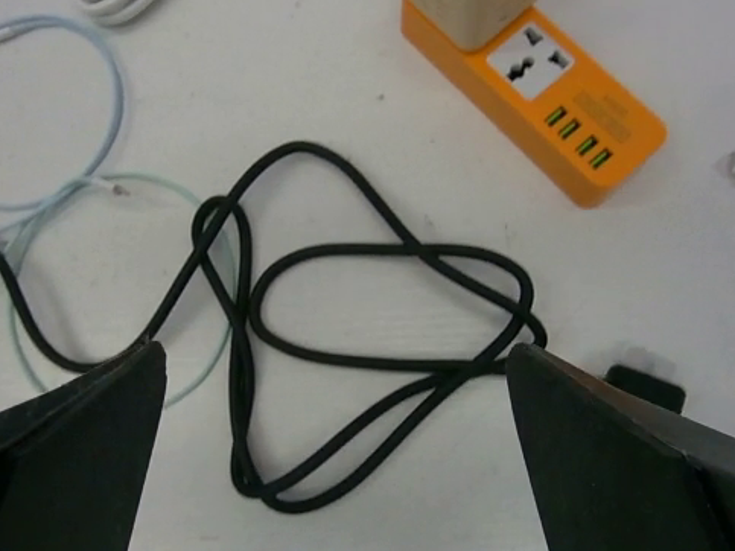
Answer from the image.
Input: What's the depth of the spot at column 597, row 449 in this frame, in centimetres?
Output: 10 centimetres
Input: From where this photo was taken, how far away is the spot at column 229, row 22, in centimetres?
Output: 37 centimetres
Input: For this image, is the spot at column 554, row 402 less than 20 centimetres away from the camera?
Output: yes
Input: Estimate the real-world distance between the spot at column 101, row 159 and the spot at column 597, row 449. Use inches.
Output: 13 inches
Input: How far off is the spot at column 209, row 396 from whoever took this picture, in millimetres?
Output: 325 millimetres
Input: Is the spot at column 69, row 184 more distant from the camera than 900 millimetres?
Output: no
